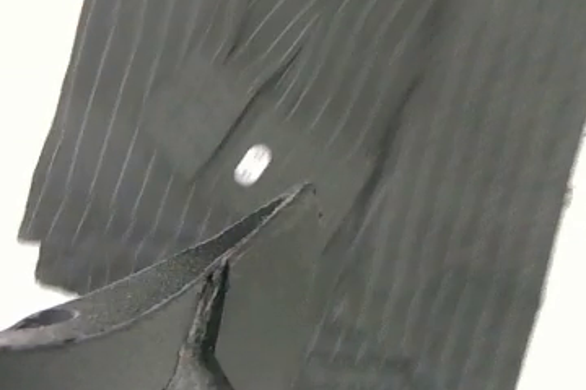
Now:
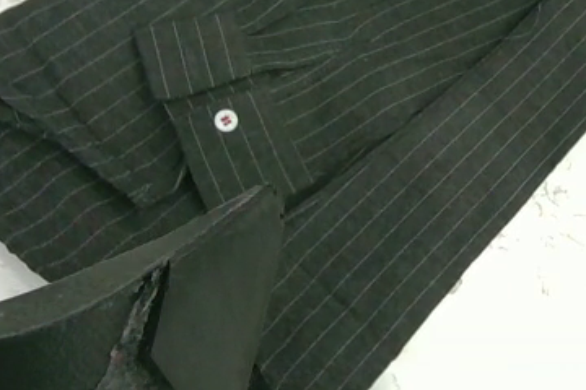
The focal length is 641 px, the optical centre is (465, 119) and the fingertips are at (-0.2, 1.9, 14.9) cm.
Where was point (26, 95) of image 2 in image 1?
[94, 236]
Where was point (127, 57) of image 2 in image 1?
[147, 149]
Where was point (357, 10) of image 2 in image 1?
out of view
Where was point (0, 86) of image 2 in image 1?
[69, 243]
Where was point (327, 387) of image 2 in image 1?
[484, 365]
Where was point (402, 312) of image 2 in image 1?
[524, 261]
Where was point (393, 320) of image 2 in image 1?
[518, 274]
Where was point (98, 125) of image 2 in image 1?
[162, 230]
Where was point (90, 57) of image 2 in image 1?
[118, 170]
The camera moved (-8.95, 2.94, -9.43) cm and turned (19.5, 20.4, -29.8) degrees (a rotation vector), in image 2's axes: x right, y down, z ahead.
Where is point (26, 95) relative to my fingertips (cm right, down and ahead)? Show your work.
In image 1: (94, 236)
Lens distortion: small
Corrected for the turn = (94, 236) rotated by (-19.5, -20.4, 29.8) degrees = (-449, 179)
Shift in x = -449 - 26 = -475 px
Pixels from centre = -449 - 465 = -914 px
Depth = (focal length * move right - pixels from centre * move ahead) / shift = (641 * (-8.95) - (-914) * (-9.43)) / (-475) = (-5736.95 - 8619.02) / (-475) = -14355.97 / (-475) = 30.2 cm
Right of the camera ~ -20.9 cm
Down from the camera ~ -1.2 cm
Offset = (right, down, depth) - fingertips = (-20.9, -1.2, 30.2) - (-0.2, 1.9, 14.9) = (-20.7, -3.1, 15.3) cm
Would closing now pinch that exact spot? no
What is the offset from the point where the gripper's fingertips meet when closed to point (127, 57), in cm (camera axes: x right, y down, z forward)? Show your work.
In image 1: (147, 149)
Lens distortion: small
Corrected for the turn = (147, 149) rotated by (-19.5, -20.4, 29.8) degrees = (-251, 116)
Shift in x = -251 - 127 = -378 px
Pixels from centre = -251 - 465 = -716 px
Depth = (focal length * move right - pixels from centre * move ahead) / shift = (641 * (-8.95) - (-716) * (-9.43)) / (-378) = (-5736.95 - 6751.88) / (-378) = -12488.83 / (-378) = 33.0 cm
Right of the camera = (x - centre x) * depth / focal length = (127 - 465) * 33.0 / 641 = -17.4 cm
Down from the camera = (y - centre y) * depth / focal length = (57 - 119) * 33.0 / 641 = -3.2 cm
Offset = (right, down, depth) - fingertips = (-17.4, -3.2, 33.0) - (-0.2, 1.9, 14.9) = (-17.2, -5.1, 18.1) cm
Would closing now pinch that exact spot? no
